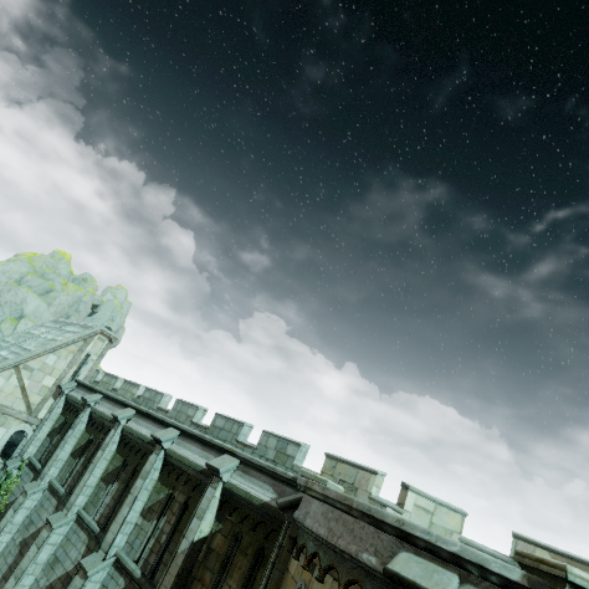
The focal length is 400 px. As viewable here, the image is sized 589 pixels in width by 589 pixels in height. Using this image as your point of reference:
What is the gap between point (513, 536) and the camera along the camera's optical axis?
41.0 ft

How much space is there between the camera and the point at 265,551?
10.5 m

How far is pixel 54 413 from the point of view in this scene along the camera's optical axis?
2182cm

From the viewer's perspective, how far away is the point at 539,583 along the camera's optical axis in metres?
4.80

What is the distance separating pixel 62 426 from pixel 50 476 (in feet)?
10.2

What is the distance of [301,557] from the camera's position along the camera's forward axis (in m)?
7.76

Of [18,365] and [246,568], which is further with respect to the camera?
[18,365]

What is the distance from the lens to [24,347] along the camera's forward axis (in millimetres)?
23648

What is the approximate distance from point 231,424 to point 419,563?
14.5 m

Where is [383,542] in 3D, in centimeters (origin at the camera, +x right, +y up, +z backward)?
(139, -390, -608)

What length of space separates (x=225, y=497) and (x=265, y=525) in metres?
1.90

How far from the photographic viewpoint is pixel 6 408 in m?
20.8

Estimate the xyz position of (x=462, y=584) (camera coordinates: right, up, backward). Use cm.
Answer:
(226, -392, -521)

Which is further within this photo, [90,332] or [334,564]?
[90,332]

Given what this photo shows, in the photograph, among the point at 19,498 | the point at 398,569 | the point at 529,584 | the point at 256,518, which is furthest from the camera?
the point at 19,498

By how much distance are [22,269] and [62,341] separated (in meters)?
19.7

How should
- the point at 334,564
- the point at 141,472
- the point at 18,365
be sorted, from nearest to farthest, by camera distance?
the point at 334,564
the point at 141,472
the point at 18,365

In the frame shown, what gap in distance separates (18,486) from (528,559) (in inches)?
919

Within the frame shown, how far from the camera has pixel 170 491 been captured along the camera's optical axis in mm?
13713

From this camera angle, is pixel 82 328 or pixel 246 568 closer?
pixel 246 568

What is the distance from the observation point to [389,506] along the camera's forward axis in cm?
1275

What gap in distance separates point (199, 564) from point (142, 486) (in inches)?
155

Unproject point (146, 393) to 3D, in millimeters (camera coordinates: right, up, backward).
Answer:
(-9354, -6331, -24836)
